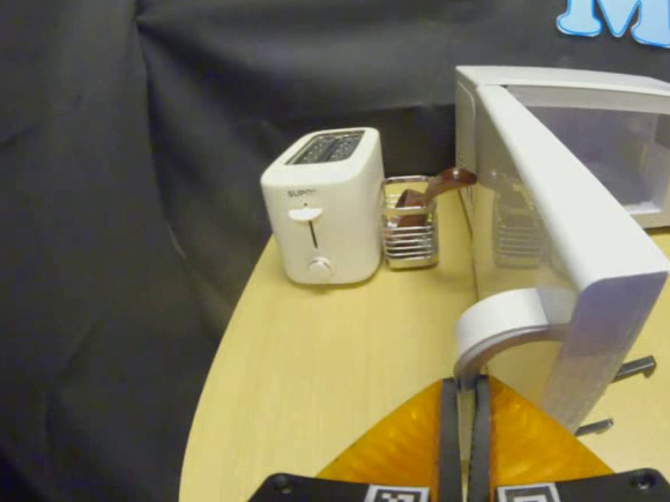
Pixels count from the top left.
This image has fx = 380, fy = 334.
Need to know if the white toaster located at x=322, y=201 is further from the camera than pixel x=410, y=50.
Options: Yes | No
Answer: No
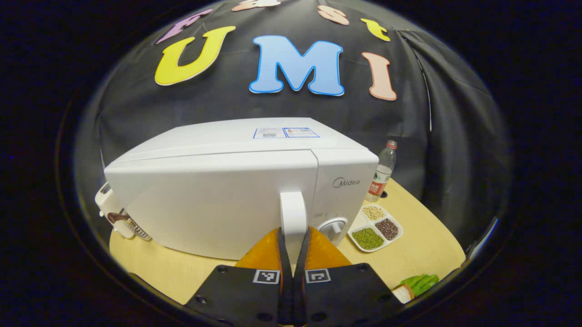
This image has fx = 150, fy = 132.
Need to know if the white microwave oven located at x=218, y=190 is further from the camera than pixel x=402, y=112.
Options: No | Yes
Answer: No
